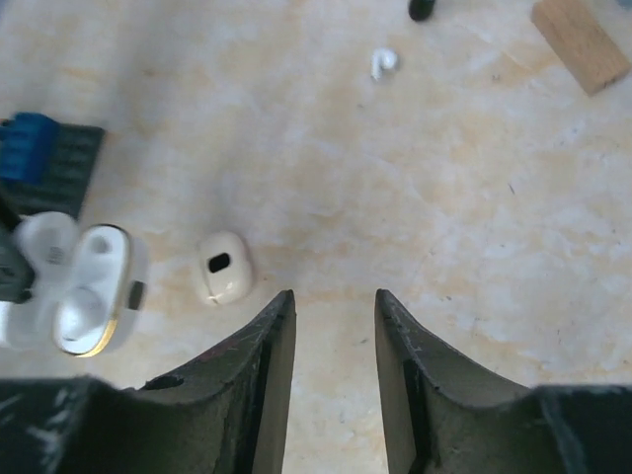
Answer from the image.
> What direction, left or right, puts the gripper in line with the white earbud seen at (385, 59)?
Right.
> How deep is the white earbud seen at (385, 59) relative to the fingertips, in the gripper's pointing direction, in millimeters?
About 241 mm.
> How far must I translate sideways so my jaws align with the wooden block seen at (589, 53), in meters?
0.164 m to the right.
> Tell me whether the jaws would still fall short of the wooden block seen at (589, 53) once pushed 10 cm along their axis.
Yes.
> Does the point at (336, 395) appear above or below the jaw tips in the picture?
Below.
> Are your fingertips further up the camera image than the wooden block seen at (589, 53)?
No.
